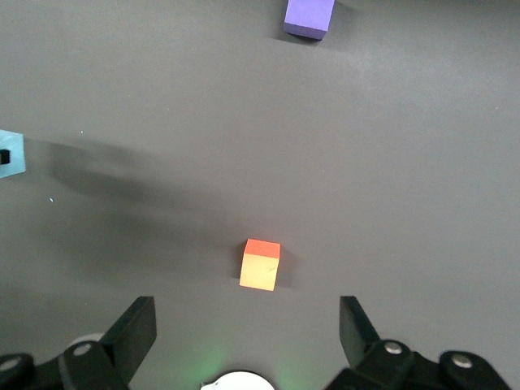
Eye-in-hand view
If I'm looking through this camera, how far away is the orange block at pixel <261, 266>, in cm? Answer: 52.6 centimetres
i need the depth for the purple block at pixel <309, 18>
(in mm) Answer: 425 millimetres
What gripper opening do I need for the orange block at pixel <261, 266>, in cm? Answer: 6.2 centimetres
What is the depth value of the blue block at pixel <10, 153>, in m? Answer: 0.531 metres
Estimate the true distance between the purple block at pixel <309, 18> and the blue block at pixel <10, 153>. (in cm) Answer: 53.1 centimetres
